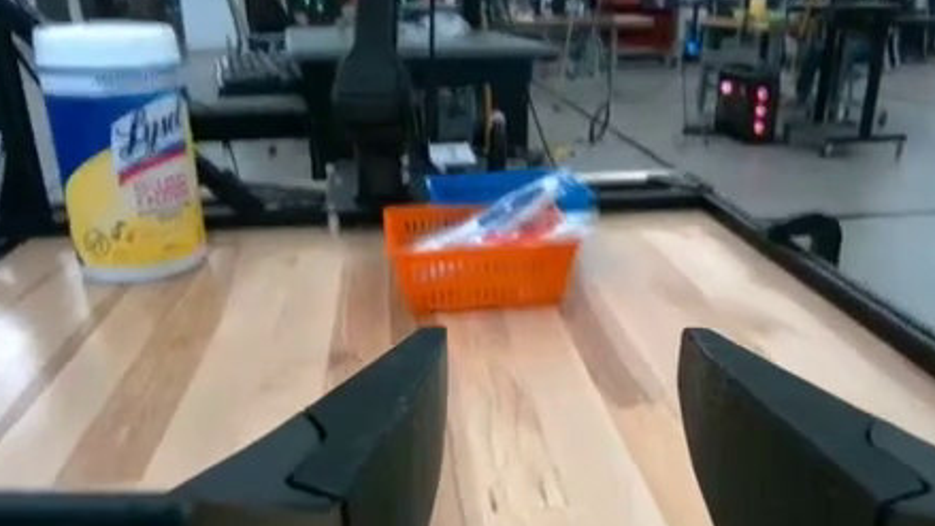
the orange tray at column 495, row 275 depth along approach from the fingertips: 15 inches
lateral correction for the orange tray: left
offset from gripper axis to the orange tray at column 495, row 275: 1 inch to the left, then 6 inches down
